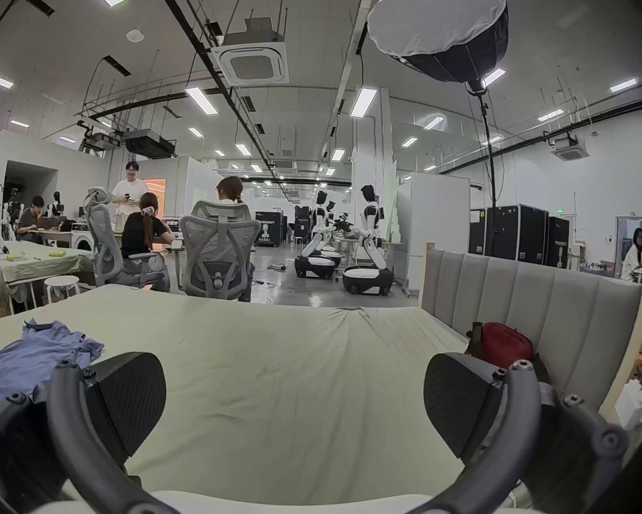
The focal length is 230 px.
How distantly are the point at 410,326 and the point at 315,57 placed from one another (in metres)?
5.950

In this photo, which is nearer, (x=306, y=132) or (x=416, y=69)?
(x=416, y=69)

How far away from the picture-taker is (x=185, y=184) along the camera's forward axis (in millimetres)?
6065

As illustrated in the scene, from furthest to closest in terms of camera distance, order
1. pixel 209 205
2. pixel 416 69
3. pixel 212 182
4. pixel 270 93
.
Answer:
pixel 212 182 → pixel 270 93 → pixel 209 205 → pixel 416 69

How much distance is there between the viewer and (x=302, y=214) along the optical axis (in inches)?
305.40

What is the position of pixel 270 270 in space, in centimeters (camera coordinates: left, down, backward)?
(99.2, 26.3, -447.7)

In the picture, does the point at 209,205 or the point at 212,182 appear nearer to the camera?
the point at 209,205

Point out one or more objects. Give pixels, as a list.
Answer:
- shirt (30,360)

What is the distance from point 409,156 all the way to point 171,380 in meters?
8.869

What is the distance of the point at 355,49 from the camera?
10.009 feet

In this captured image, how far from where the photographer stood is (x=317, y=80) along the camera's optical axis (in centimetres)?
507.8

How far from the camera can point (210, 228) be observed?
1265 mm

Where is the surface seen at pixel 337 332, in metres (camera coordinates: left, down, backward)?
(-0.074, 0.316, -0.939)

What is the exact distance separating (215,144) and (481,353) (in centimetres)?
885.9

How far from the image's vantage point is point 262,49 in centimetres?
213.7

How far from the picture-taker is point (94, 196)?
110.4cm

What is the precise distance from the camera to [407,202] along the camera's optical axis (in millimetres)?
3302

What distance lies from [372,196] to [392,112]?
484.9cm
